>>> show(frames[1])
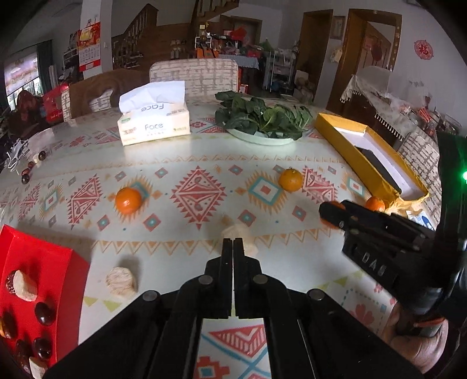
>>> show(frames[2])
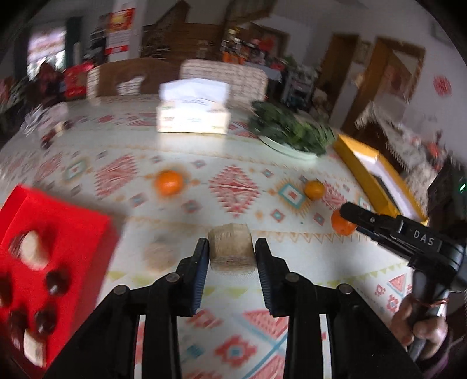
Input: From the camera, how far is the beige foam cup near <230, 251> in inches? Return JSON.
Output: {"estimate_in": 4.4}
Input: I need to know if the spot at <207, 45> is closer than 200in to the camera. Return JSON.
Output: {"estimate": true}
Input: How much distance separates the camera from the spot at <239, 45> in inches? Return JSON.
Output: {"estimate_in": 78.1}
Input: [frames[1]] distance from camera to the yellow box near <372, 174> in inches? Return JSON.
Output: {"estimate_in": 9.8}
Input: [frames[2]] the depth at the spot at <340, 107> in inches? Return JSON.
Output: {"estimate_in": 89.6}
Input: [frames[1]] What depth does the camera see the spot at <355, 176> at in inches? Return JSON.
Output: {"estimate_in": 11.4}
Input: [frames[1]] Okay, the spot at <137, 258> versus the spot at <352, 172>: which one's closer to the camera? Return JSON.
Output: {"estimate": "spot at <137, 258>"}
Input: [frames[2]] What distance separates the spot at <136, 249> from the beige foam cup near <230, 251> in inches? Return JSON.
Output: {"estimate_in": 4.4}
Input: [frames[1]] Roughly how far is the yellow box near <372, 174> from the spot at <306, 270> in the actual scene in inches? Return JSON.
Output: {"estimate_in": 8.9}
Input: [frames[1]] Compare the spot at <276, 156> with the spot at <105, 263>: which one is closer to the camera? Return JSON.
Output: {"estimate": "spot at <105, 263>"}
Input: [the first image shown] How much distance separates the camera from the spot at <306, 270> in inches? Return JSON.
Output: {"estimate_in": 6.5}
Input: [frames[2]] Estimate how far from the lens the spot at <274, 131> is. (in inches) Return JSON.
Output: {"estimate_in": 13.1}
